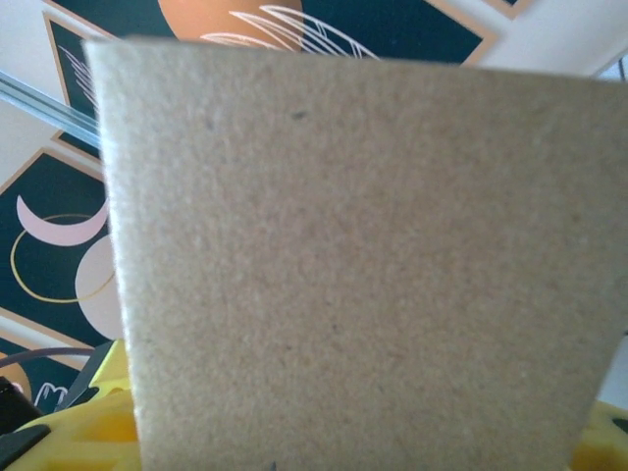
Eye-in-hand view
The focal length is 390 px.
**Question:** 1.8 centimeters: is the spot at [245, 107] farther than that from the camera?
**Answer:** Yes

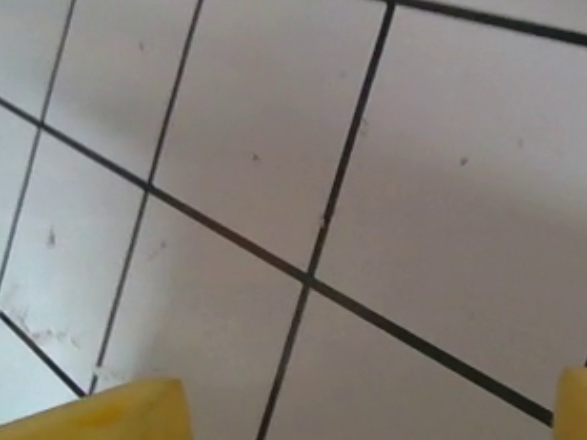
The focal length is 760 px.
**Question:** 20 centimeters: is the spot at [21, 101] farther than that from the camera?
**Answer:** Yes

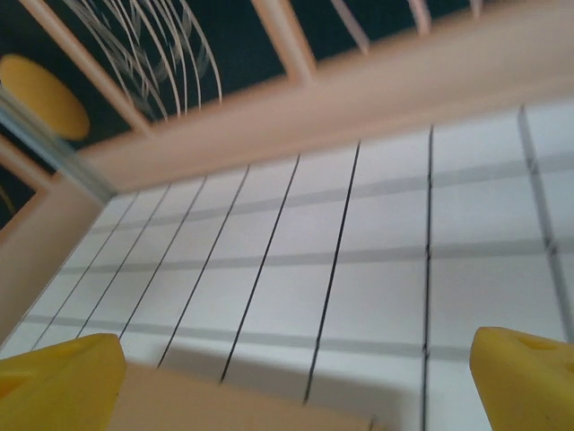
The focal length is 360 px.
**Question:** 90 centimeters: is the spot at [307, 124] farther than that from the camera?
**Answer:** No

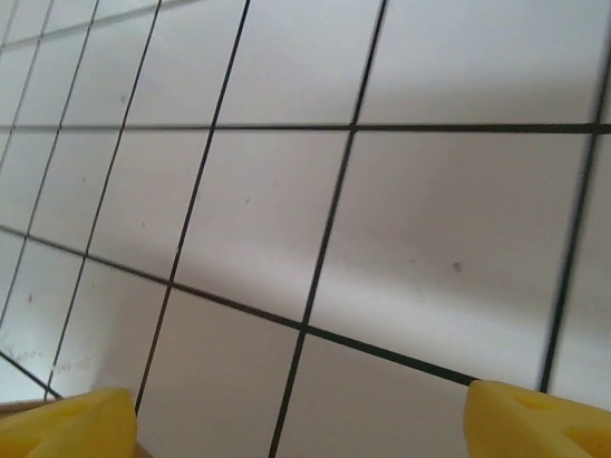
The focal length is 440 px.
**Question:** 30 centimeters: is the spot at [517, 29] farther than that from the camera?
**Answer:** No

